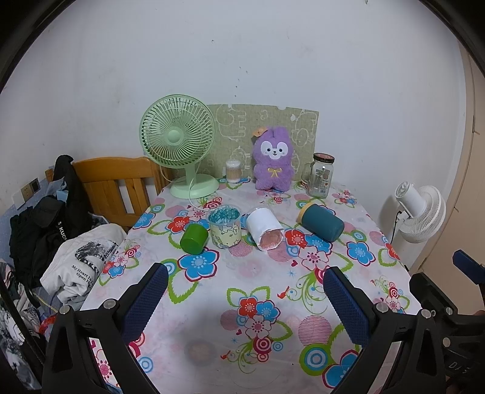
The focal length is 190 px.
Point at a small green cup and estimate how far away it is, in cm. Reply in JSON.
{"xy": [194, 238], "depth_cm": 36.1}
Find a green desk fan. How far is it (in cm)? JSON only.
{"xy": [179, 142], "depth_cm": 44.7}
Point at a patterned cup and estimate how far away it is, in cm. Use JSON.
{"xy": [226, 226], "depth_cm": 36.3}
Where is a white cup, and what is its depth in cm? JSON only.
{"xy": [265, 227], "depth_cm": 36.9}
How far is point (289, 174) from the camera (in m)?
0.61
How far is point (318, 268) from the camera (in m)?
0.35
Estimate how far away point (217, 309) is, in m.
0.28
